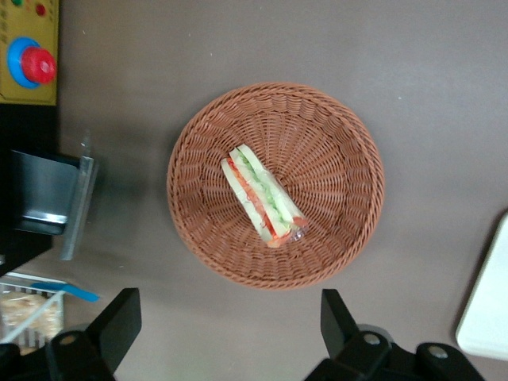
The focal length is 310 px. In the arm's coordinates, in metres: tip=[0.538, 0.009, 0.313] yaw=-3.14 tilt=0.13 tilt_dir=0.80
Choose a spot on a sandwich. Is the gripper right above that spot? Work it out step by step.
Sandwich: at (262, 194)
Going straight down, the gripper lands at: (261, 190)
Gap right in the image ≈ 0.002 m
Gap up in the image ≈ -0.005 m
Image right, in the arm's axes = (cos(yaw), sin(yaw)) = (cos(-3.14), sin(-3.14)) = (-1.000, -0.002)
Image up, in the arm's axes = (-sin(yaw), cos(yaw)) = (0.002, -1.000)
Move = gap right × image right + gap up × image up = 0.002 × (-1.000, -0.002) + (-0.005) × (0.002, -1.000) = (-0.002, 0.005) m
Target = tip + move = (0.538, 0.009) + (-0.002, 0.005) = (0.536, 0.014) m
Length of the move = √((-0.002)² + 0.005²) = 0.005 m
Lined up (within 0.02 m)? 0.005 < 0.02, so yes
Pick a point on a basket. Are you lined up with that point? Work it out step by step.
Basket: at (342, 151)
Going straight down, the gripper lands at: (261, 190)
Gap right in the image ≈ 0.110 m
Gap up in the image ≈ 0.040 m
Image right, in the arm's axes = (cos(yaw), sin(yaw)) = (cos(-3.14), sin(-3.14)) = (-1.000, -0.002)
Image up, in the arm's axes = (-sin(yaw), cos(yaw)) = (0.002, -1.000)
Move = gap right × image right + gap up × image up = 0.110 × (-1.000, -0.002) + 0.040 × (0.002, -1.000) = (-0.110, -0.040) m
Target = tip + move = (0.538, 0.009) + (-0.110, -0.040) = (0.428, -0.031) m
Length of the move = √((-0.110)² + (-0.040)²) = 0.117 m
Lined up (within 0.02 m)? 0.117 ≥ 0.02, so no
